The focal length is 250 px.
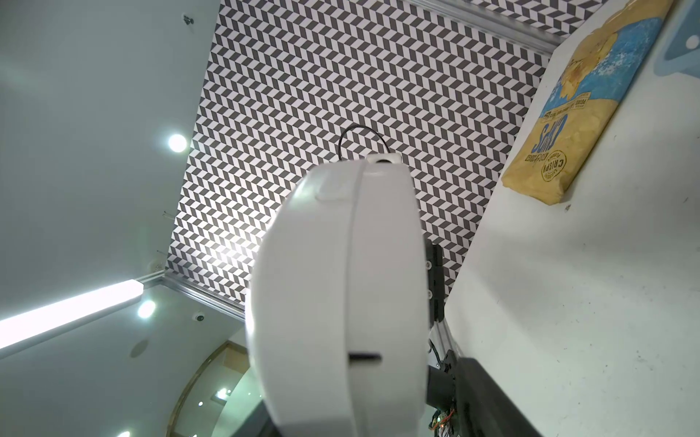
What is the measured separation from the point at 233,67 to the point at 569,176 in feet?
2.742

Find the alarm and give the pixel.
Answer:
(332, 283)

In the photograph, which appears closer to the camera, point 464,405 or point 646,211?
point 464,405

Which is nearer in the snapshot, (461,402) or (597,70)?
(461,402)

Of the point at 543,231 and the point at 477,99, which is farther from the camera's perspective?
the point at 477,99

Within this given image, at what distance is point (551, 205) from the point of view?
1.135 ft

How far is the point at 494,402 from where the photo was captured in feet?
0.221

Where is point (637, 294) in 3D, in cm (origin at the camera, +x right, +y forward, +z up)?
(22.9, 20.6, -5.2)

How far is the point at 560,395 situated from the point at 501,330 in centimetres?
12.6

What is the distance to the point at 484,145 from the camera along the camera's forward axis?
0.653 metres

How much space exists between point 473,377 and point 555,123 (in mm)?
440

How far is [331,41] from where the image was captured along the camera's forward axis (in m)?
0.654

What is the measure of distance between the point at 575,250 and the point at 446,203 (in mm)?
410

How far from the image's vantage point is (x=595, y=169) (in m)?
0.302

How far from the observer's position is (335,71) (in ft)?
2.179

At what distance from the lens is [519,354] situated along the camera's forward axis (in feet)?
1.027

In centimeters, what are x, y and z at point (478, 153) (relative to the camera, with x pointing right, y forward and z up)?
(29.8, 65.7, 18.8)

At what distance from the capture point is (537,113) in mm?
562
